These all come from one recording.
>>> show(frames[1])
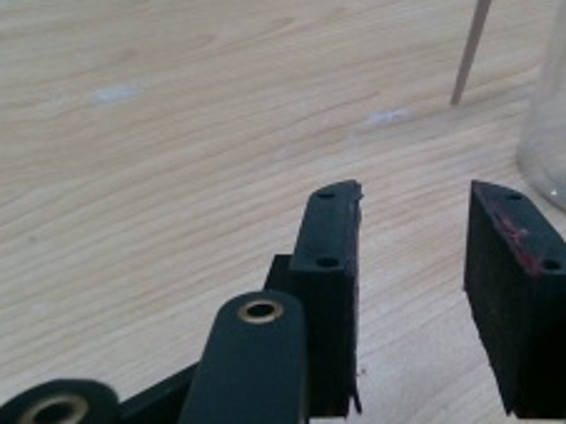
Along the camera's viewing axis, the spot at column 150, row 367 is 6.2 inches out.
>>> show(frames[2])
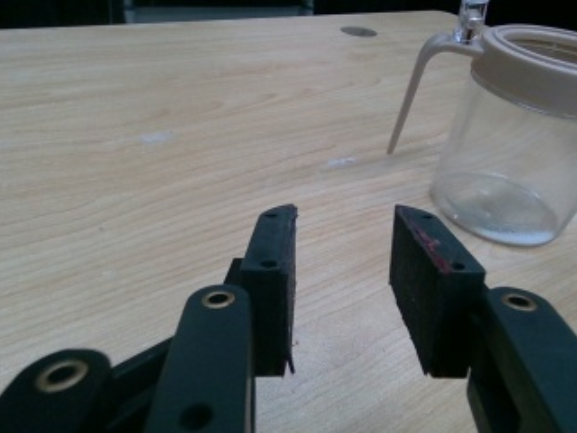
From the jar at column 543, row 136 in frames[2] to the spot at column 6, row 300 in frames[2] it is 9.4 inches.
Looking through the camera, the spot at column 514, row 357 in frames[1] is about 3.0 inches away.
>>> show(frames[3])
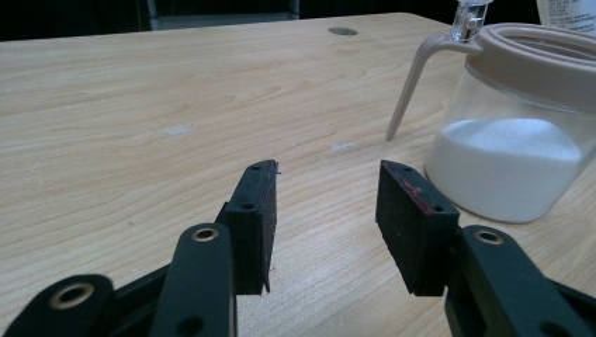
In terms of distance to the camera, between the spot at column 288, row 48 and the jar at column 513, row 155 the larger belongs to the spot at column 288, row 48.
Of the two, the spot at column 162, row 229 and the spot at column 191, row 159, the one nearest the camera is the spot at column 162, row 229.
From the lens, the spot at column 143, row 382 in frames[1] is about 6.1 inches away.
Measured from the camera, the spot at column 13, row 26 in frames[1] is 12.5 inches away.
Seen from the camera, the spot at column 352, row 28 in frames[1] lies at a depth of 12.3 inches.
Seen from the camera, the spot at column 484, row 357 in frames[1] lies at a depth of 6.0 inches.
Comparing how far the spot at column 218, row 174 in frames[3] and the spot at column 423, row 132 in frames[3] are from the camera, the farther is the spot at column 423, row 132 in frames[3].
